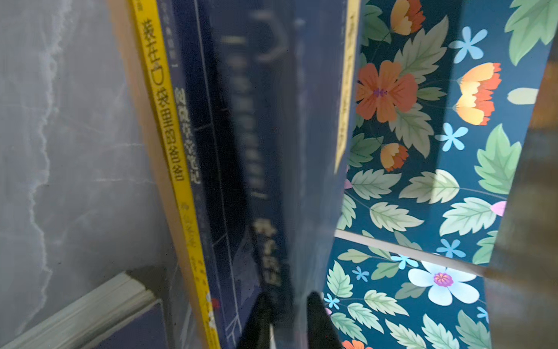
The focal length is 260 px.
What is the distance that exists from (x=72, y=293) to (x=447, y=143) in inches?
14.02

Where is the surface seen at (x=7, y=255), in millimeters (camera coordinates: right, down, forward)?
(-104, 29, 105)

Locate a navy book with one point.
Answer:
[301,135]

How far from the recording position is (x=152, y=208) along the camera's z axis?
0.506 feet

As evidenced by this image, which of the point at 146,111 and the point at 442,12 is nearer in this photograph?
the point at 146,111

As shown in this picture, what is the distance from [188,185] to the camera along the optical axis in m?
0.110

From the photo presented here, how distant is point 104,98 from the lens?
12.1 cm

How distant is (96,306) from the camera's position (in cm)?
12.5

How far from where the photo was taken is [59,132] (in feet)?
0.361

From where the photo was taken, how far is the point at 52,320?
120mm

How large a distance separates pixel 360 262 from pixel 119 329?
390 mm

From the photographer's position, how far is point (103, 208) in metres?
0.131

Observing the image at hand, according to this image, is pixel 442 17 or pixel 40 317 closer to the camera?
pixel 40 317

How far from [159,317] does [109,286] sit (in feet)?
0.101

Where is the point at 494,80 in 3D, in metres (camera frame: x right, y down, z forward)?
(0.224, -0.092, 0.256)

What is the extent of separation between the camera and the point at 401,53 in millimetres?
286

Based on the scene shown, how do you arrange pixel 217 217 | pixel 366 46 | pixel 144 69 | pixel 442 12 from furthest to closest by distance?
pixel 366 46, pixel 442 12, pixel 217 217, pixel 144 69

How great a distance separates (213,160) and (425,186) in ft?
1.037
